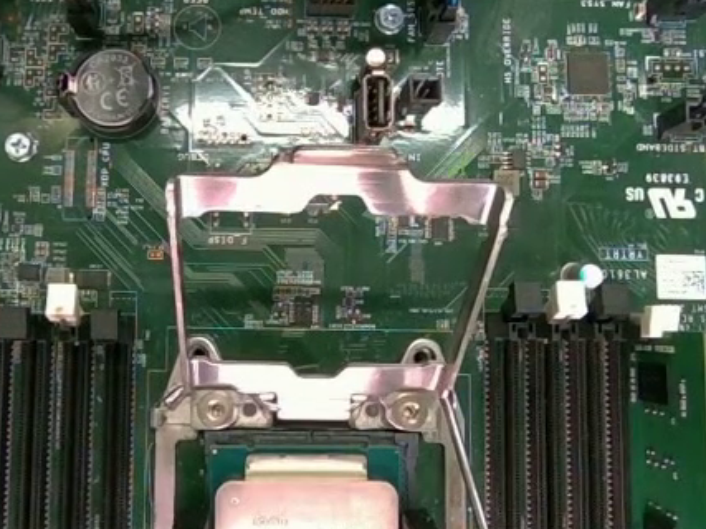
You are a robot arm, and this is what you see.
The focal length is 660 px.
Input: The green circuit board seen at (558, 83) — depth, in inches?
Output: 6.7 inches
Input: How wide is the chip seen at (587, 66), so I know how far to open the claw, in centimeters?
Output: 1.1 centimeters
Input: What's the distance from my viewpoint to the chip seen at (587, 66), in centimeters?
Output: 17.0 centimeters
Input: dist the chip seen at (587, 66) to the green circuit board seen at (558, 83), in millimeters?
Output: 9 millimeters
